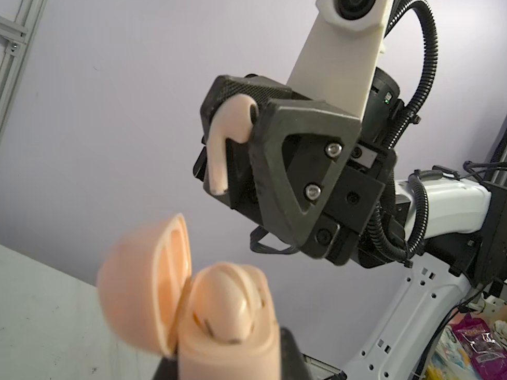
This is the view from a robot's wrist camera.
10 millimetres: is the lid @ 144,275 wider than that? yep
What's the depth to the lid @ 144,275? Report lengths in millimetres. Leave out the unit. 77
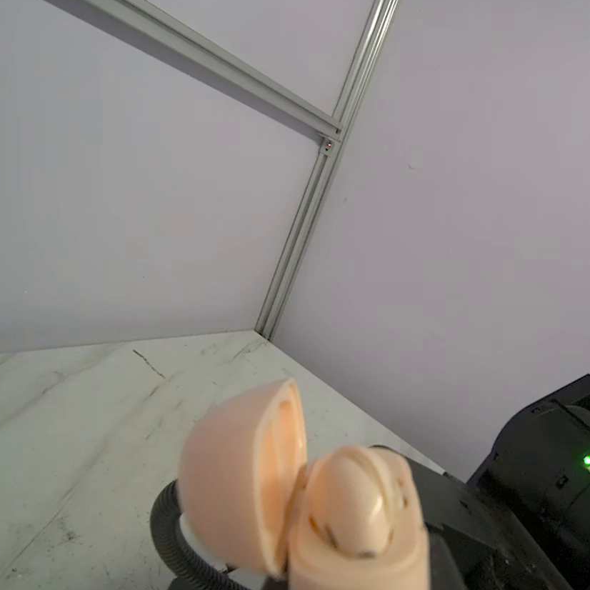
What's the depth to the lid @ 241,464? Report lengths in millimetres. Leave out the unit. 76
